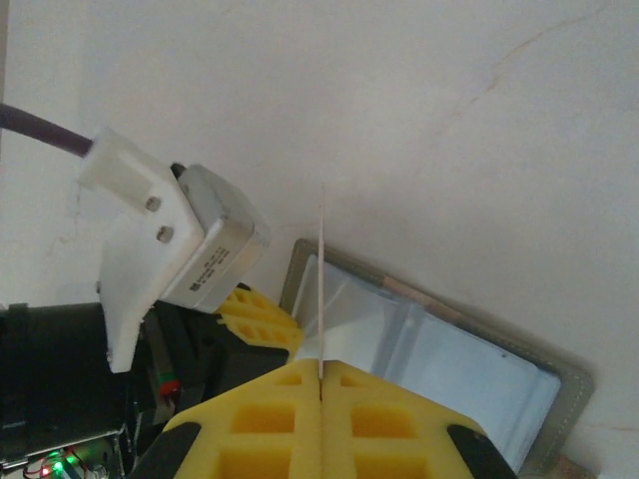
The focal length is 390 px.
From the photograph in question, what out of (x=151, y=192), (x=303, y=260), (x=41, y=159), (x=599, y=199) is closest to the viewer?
(x=151, y=192)

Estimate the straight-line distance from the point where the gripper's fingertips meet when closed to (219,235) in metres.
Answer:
0.058

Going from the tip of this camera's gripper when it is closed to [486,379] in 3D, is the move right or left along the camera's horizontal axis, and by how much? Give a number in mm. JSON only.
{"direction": "right", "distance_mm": 79}

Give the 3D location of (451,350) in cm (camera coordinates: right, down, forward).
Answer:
(6.6, 5.5, 19.3)

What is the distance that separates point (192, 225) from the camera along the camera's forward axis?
0.124 meters

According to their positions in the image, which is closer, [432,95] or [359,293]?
[432,95]

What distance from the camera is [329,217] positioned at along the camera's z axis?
0.753 feet

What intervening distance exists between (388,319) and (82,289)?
1.096 ft

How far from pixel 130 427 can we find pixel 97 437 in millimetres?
16

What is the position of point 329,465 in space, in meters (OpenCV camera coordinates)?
(0.002, 0.032, 0.055)

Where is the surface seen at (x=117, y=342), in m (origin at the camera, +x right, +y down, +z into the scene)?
(-0.072, 0.037, 0.141)

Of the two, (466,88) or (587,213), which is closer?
(587,213)

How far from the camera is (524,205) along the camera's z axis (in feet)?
0.569

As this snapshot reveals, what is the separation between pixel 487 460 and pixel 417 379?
15.5cm

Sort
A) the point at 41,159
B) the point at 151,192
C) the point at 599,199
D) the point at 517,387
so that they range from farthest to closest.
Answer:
1. the point at 41,159
2. the point at 517,387
3. the point at 599,199
4. the point at 151,192

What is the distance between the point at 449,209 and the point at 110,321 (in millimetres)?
157

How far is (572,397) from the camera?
0.167m

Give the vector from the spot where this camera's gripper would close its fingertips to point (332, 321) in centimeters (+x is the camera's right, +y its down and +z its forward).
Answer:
(0.8, 1.4, 13.6)

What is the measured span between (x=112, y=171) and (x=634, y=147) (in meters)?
0.194

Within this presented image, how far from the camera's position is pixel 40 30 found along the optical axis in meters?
0.415

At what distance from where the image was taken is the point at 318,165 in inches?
9.12

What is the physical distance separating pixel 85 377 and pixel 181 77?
0.230 m

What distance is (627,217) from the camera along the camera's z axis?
0.153 meters

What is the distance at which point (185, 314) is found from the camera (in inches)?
6.95

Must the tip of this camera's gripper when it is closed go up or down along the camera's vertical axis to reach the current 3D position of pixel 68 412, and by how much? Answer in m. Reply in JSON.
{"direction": "down", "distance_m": 0.030}

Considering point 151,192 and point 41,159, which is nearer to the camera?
point 151,192

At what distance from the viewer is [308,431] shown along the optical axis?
6.2 centimetres
